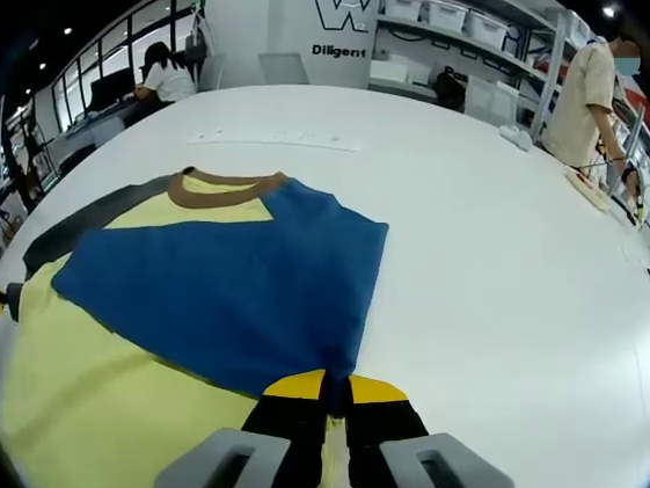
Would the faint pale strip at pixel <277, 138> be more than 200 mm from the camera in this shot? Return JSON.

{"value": true}

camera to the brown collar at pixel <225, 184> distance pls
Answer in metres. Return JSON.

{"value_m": 0.233}

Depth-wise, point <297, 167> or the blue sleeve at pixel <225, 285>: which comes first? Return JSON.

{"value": "blue sleeve at pixel <225, 285>"}

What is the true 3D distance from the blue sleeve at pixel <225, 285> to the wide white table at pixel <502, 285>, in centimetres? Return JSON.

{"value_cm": 21.1}

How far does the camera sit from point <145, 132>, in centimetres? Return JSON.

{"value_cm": 44.6}

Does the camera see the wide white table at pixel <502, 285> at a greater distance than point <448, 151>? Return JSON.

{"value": false}

